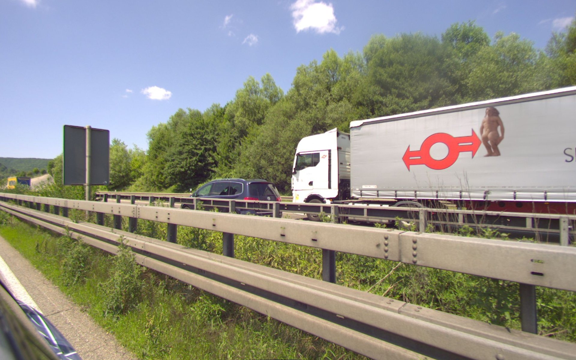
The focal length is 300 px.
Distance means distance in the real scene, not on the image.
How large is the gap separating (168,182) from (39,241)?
3850 cm

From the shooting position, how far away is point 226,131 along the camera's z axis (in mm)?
42032

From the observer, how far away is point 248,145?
113 feet

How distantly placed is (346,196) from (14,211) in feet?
42.0

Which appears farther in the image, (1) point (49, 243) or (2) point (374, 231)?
(2) point (374, 231)

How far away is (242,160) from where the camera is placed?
34.2 m

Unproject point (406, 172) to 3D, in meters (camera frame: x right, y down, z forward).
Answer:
(4.20, -0.21, 10.22)

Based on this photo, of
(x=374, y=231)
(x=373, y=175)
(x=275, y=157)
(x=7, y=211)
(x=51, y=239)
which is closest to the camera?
(x=51, y=239)

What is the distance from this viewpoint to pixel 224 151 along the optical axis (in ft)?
130

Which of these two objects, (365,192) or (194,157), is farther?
(194,157)

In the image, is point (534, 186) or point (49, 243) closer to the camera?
point (49, 243)

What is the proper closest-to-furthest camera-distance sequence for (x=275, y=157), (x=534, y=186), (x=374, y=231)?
1. (x=534, y=186)
2. (x=374, y=231)
3. (x=275, y=157)

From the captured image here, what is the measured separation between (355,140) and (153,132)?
63.6m

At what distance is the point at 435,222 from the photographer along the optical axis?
3.63 meters

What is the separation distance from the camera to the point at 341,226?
450 inches

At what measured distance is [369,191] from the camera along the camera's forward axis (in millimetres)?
11144

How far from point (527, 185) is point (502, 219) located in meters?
6.17

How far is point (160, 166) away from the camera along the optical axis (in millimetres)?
49271

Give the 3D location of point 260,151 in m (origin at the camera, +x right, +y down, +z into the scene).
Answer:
(-2.53, -2.88, 32.50)

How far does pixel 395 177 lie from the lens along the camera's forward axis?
42.4 feet

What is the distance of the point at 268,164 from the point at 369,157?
20.4 metres

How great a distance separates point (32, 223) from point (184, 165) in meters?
32.5

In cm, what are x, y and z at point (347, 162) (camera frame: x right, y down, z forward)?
(253, -63, 1179)
